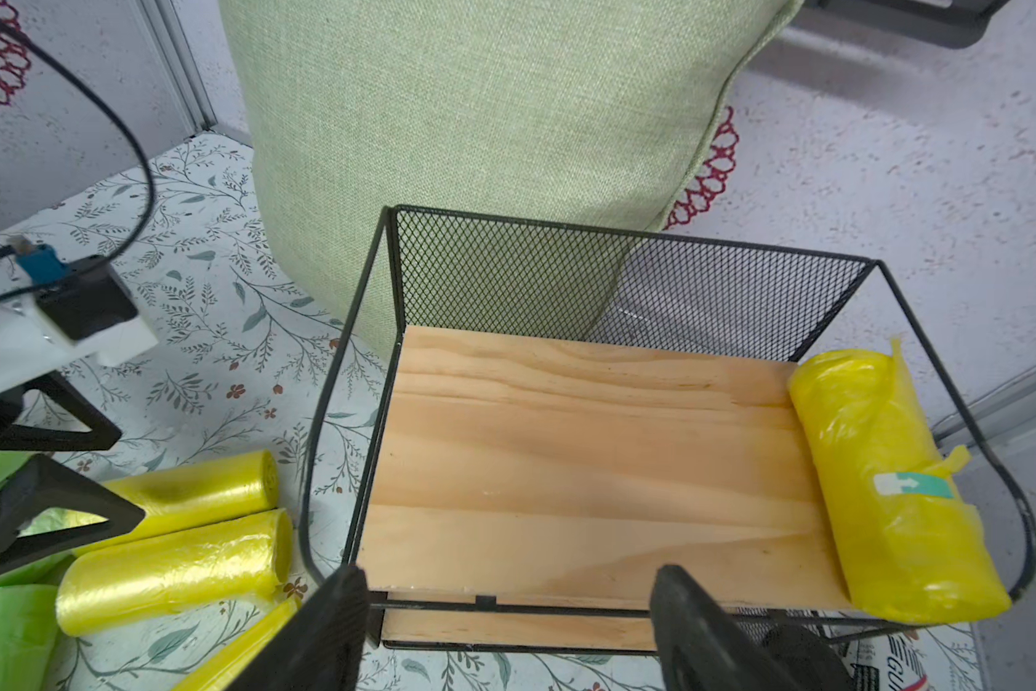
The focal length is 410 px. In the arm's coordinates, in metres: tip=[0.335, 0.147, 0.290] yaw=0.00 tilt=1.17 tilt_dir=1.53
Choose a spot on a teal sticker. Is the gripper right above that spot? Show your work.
Teal sticker: pixel (914, 487)
Where the gripper would land: (471, 685)
Offset right in the image ≈ 0.198 m
Offset up in the image ≈ 0.060 m
Image right, in the arm's axes = (cos(yaw), sin(yaw)) = (cos(0.00), sin(0.00)) = (1.000, 0.000)
Image up, in the arm's axes = (-sin(yaw), cos(yaw)) = (0.000, 1.000)
Move = offset right · image right + offset up · image up = 0.198 · (1.000, 0.000) + 0.060 · (0.000, 1.000) = (0.198, 0.060) m
Target = tip + move = (0.335, 0.147) + (0.198, 0.060) = (0.533, 0.207) m
Length of the move = √(0.198² + 0.060²) = 0.207 m
Lined up (within 0.02 m)? 0.207 ≥ 0.02, so no
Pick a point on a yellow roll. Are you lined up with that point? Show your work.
Yellow roll: pixel (869, 417)
Where the gripper would land: (471, 685)
Offset right in the image ≈ 0.202 m
Offset up in the image ≈ 0.099 m
Image right, in the arm's axes = (cos(yaw), sin(yaw)) = (cos(0.00), sin(0.00)) = (1.000, 0.000)
Image up, in the arm's axes = (-sin(yaw), cos(yaw)) = (0.000, 1.000)
Move = offset right · image right + offset up · image up = 0.202 · (1.000, 0.000) + 0.099 · (0.000, 1.000) = (0.202, 0.099) m
Target = tip + move = (0.335, 0.147) + (0.202, 0.099) = (0.537, 0.246) m
Length of the move = √(0.202² + 0.099²) = 0.225 m
Lined up (within 0.02 m)? 0.225 ≥ 0.02, so no
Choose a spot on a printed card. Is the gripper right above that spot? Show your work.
Printed card: pixel (901, 688)
Where the gripper would land: (471, 685)
Offset right in the image ≈ 0.318 m
Offset up in the image ≈ 0.001 m
Image right, in the arm's axes = (cos(yaw), sin(yaw)) = (cos(0.00), sin(0.00)) = (1.000, 0.000)
Image up, in the arm's axes = (-sin(yaw), cos(yaw)) = (0.000, 1.000)
Move = offset right · image right + offset up · image up = 0.318 · (1.000, 0.000) + 0.001 · (0.000, 1.000) = (0.318, 0.001) m
Target = tip + move = (0.335, 0.147) + (0.318, 0.001) = (0.653, 0.148) m
Length of the move = √(0.318² + 0.001²) = 0.318 m
Lined up (within 0.02 m)? 0.318 ≥ 0.02, so no
